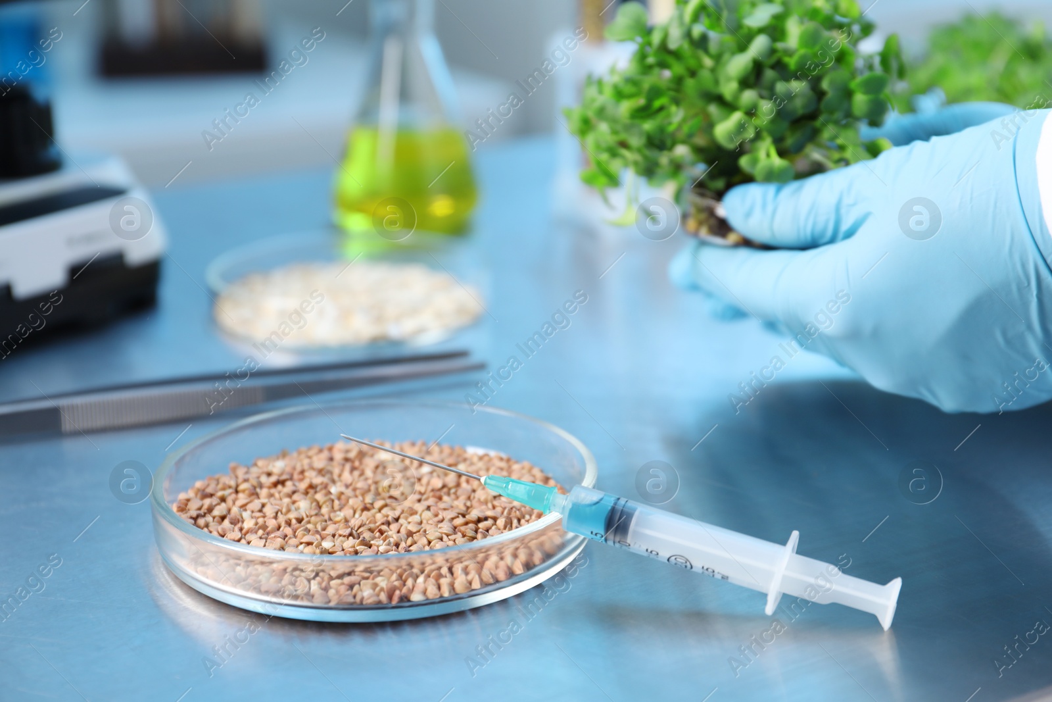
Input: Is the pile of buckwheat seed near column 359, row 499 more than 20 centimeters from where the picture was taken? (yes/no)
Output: yes
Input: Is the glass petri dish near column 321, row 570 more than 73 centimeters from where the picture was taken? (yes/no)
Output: no
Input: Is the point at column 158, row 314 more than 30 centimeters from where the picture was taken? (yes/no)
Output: yes
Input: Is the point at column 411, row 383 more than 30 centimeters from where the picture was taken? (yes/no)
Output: yes
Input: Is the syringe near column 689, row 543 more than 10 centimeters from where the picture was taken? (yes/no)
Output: yes
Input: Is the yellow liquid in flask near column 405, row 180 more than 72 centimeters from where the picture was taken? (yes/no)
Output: no
